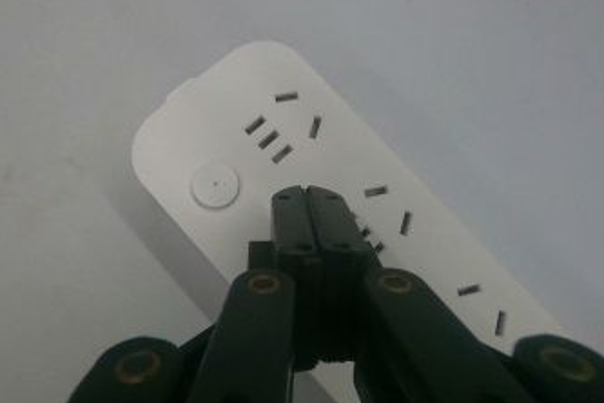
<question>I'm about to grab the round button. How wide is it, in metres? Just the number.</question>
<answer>0.014</answer>
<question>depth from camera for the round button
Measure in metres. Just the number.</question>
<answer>0.120</answer>
